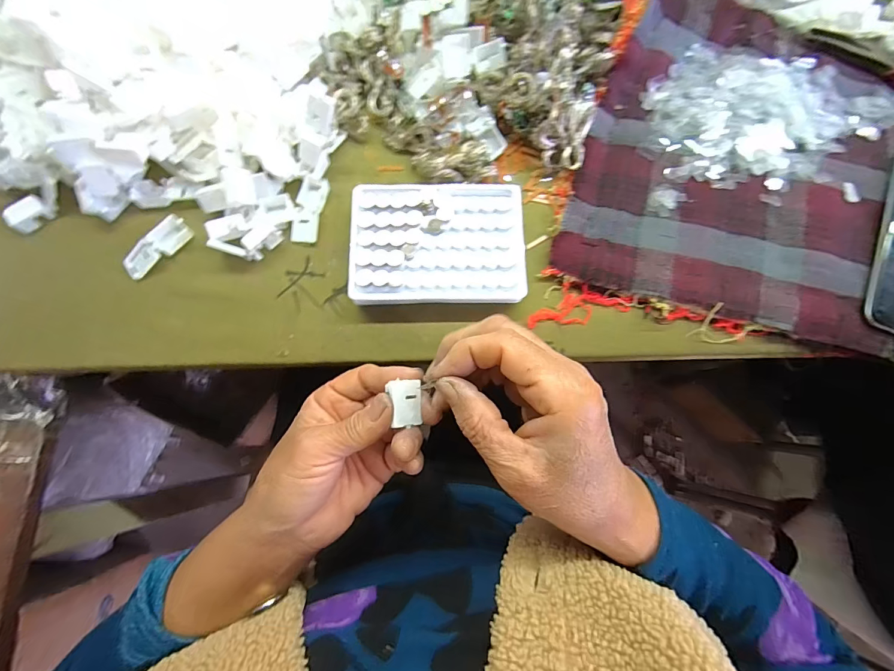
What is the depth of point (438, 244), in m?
0.293
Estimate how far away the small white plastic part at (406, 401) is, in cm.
23.1
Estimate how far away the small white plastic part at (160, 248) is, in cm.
30.5
